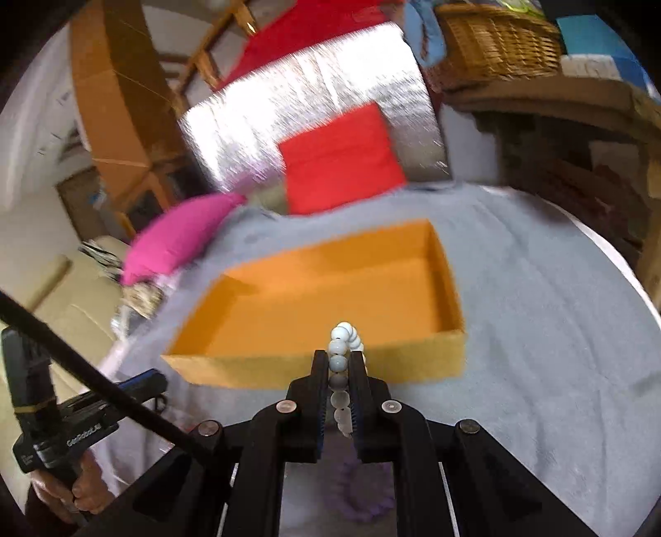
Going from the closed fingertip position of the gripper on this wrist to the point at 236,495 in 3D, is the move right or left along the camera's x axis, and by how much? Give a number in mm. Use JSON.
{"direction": "left", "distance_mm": 22}

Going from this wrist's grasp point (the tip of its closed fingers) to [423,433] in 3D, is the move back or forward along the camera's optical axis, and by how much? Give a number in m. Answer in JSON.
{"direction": "back", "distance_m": 0.071}

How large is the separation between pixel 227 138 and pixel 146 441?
107.3 centimetres

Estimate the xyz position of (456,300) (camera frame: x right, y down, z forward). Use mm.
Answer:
(98, 7, 189)

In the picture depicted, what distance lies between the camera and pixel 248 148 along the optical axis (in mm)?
892

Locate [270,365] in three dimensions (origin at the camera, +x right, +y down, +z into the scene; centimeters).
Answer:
(-6.1, 7.1, 22.9)

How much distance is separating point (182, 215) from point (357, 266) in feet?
1.90

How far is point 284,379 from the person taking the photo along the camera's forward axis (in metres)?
0.24

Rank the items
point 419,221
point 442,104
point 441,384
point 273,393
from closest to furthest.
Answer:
point 441,384
point 273,393
point 419,221
point 442,104

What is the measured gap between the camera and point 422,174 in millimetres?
877

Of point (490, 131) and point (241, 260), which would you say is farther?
point (490, 131)

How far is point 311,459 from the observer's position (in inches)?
2.41

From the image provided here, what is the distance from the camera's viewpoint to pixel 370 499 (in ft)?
0.46

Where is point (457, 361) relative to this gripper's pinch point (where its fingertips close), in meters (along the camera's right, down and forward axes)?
(0.098, 0.021, 0.056)

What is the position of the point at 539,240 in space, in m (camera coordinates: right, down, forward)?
(0.305, -0.075, 0.282)

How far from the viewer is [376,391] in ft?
0.28

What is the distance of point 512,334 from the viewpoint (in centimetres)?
20.5

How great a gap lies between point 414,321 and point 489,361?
9.5cm

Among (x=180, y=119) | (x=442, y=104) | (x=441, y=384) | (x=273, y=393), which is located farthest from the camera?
(x=180, y=119)

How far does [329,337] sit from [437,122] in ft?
2.88

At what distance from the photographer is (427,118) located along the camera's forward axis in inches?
28.29

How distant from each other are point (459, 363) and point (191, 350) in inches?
14.24

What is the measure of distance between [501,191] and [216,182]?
1095 millimetres

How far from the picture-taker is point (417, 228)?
1.063 feet

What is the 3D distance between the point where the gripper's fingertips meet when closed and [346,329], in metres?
0.03

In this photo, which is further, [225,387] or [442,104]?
[442,104]

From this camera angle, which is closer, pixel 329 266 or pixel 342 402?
pixel 342 402
